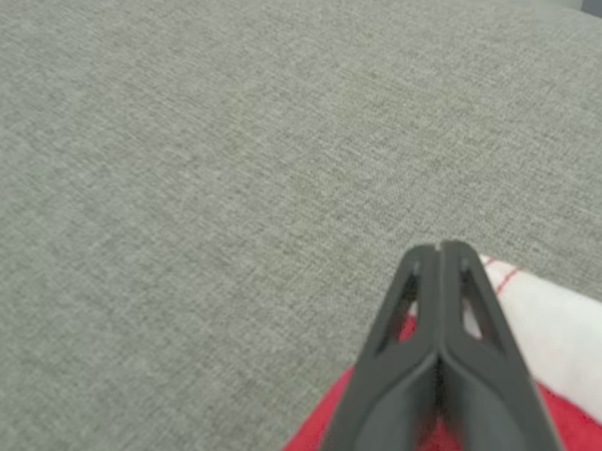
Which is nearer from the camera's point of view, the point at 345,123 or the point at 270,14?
the point at 345,123

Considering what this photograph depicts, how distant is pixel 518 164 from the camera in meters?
0.168

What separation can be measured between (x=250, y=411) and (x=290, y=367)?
0.012 metres

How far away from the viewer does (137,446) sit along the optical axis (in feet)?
0.437

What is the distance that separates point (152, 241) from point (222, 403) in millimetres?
51

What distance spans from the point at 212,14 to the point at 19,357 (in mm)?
141

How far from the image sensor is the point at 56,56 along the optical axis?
0.750 feet

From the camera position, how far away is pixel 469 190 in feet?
0.536

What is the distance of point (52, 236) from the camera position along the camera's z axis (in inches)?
6.86

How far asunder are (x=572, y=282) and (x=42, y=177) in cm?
14.8

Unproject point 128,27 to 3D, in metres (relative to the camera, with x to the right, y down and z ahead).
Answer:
(-0.061, -0.072, 0.236)

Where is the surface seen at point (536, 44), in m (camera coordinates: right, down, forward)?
(0.085, -0.066, 0.211)

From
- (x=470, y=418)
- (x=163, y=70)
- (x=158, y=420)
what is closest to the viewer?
(x=470, y=418)

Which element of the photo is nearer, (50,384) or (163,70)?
(50,384)

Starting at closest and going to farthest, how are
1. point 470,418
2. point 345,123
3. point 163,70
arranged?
point 470,418 < point 345,123 < point 163,70

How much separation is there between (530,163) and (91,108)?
13.7 cm

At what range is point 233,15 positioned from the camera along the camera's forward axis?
9.24 inches

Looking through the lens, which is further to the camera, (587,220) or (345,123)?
(345,123)

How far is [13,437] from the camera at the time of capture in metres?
0.140

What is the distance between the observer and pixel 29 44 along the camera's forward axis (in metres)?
0.236

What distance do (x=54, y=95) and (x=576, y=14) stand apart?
0.192 metres

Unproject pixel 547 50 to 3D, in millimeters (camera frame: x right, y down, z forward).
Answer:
(88, -63, 208)

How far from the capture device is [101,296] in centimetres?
15.9
